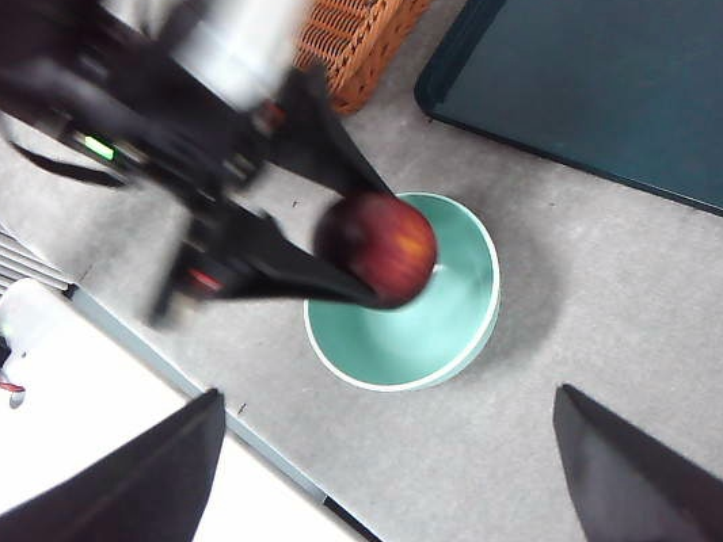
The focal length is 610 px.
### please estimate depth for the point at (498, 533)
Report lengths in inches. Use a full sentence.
From where the picture was taken, the point at (498, 533) is about 13 in away.

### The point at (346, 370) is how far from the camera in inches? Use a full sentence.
The distance from the camera to the point at (346, 370) is 14 in.

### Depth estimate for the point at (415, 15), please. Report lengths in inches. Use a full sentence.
From the lens, the point at (415, 15) is about 19 in away.

